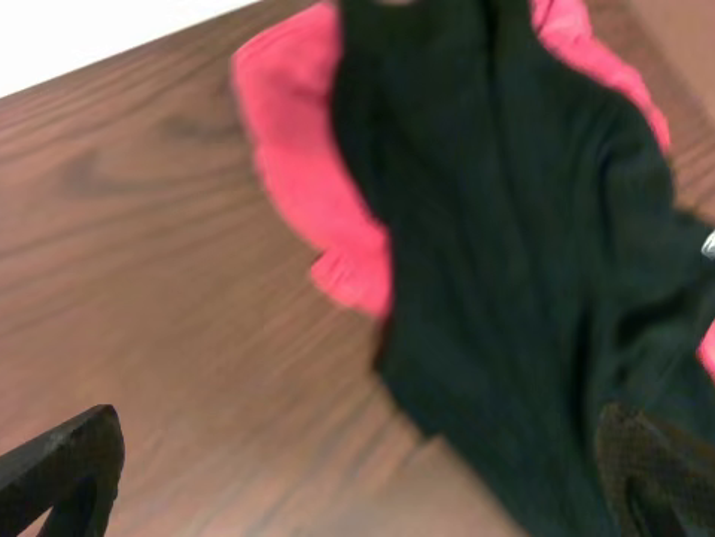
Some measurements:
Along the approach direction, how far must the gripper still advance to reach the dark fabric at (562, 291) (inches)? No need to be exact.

9

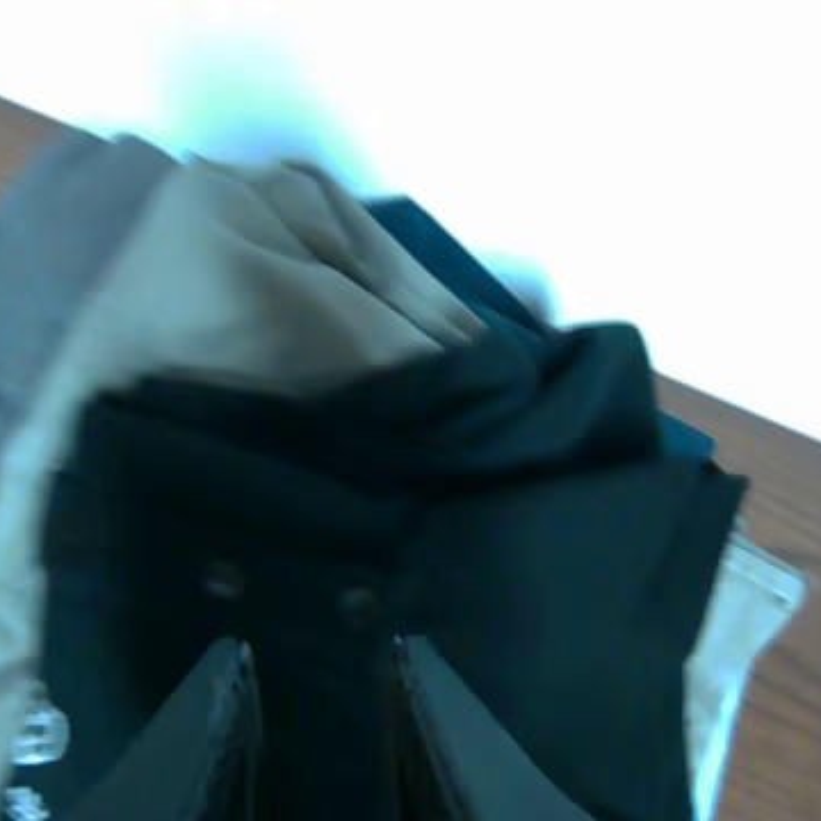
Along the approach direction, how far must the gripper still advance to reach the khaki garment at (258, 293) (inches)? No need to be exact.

7

